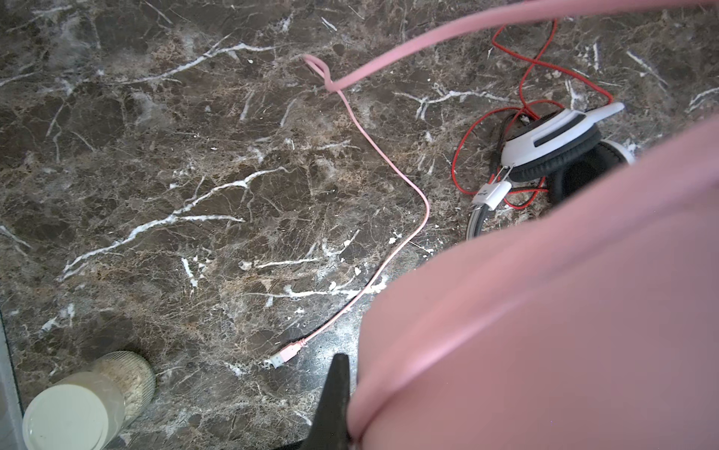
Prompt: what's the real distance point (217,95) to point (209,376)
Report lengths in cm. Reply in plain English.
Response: Somewhere around 34.8 centimetres.

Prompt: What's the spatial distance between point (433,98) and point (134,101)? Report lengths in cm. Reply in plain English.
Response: Straight line: 40.2 centimetres.

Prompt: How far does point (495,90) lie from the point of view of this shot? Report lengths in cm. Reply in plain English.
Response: Looks like 37.1 centimetres.

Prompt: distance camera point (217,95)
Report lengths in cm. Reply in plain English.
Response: I'd estimate 33.7 centimetres.

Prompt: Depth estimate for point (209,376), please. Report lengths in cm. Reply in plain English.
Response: Somewhere near 33.1 centimetres.

